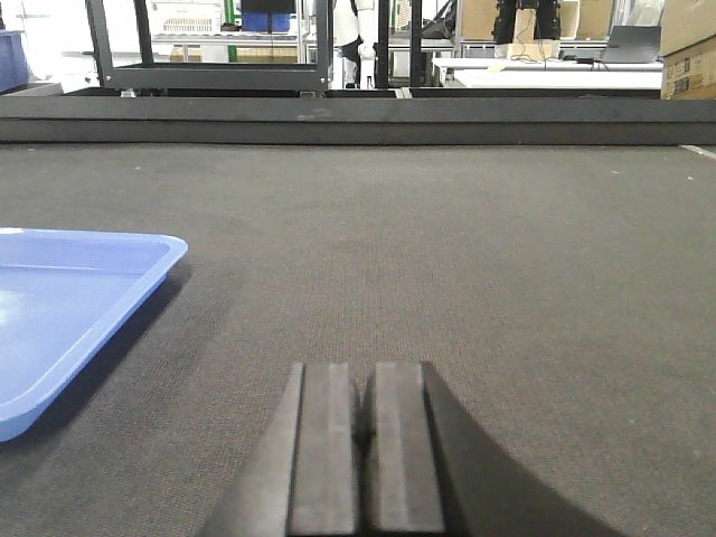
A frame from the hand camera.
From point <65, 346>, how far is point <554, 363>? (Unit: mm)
345 mm
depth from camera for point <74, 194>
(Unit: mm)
741 mm
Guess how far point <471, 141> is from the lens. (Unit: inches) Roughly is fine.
37 in
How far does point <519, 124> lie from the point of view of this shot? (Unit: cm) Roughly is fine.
93 cm
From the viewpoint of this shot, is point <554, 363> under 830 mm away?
yes
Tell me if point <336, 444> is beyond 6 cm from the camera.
yes
